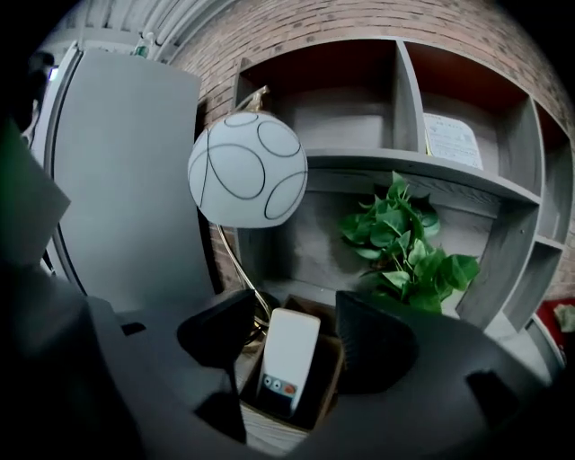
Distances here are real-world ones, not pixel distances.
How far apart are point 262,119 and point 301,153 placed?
0.046 m

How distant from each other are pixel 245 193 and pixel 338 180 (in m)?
0.266

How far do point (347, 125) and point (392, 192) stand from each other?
0.626 ft

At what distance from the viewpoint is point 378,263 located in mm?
319

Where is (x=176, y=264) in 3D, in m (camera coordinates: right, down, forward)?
(-0.457, 0.148, 0.425)

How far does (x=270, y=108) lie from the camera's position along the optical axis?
29.2cm

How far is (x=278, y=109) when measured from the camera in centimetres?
29.0

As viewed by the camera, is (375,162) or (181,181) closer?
(375,162)

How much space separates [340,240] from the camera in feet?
1.197

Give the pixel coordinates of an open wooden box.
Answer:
[334,368]

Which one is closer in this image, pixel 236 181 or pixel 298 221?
pixel 236 181

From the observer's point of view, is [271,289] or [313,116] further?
[271,289]

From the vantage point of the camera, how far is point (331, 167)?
11.71 inches

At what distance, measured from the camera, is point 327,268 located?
1.338ft

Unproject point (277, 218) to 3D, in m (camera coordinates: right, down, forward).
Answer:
(-0.015, -0.008, 0.133)

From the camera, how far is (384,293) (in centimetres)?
23.9

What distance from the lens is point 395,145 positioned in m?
0.204

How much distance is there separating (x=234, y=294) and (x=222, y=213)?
0.070m
